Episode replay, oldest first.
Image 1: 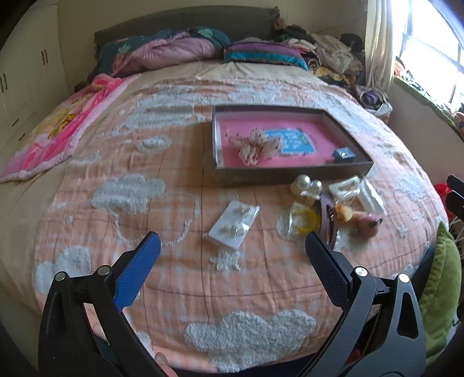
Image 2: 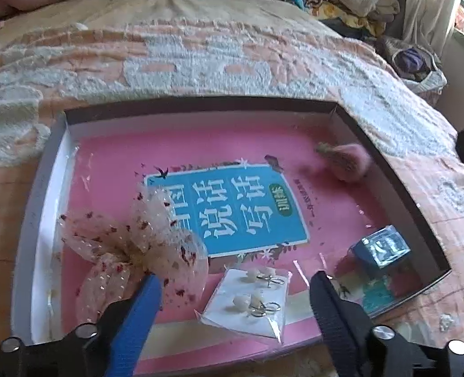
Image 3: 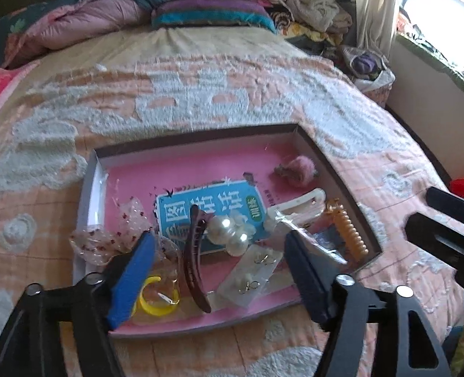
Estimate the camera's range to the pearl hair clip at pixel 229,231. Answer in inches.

8.2

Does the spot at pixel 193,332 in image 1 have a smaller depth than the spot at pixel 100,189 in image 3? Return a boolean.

True

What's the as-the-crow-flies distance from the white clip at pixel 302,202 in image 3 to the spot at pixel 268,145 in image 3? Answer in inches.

4.8

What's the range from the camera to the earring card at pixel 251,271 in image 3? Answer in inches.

7.8

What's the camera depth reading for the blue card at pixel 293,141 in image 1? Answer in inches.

13.8

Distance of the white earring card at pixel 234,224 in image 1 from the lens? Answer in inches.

8.4

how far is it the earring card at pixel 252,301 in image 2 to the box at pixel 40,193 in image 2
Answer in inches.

6.5

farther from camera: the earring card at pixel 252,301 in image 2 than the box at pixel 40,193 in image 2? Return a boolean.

False

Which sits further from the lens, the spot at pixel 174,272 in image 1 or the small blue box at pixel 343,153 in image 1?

small blue box at pixel 343,153 in image 1

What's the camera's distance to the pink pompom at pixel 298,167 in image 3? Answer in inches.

10.6

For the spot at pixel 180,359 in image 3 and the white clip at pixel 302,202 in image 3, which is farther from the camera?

white clip at pixel 302,202 in image 3

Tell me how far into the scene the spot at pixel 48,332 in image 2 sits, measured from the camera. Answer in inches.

5.0

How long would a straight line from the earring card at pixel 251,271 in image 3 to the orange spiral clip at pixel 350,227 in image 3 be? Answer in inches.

4.6

